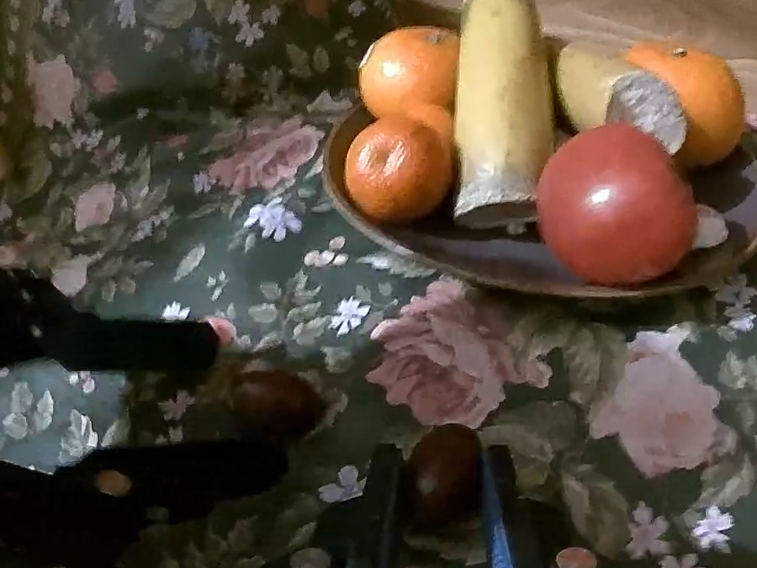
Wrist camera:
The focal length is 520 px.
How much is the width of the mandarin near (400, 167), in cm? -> 3.7 cm
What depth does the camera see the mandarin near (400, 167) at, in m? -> 0.162 m
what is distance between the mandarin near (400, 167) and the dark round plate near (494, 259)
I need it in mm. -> 43 mm
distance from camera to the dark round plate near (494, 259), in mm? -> 169 mm
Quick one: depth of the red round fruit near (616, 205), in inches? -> 5.0 in
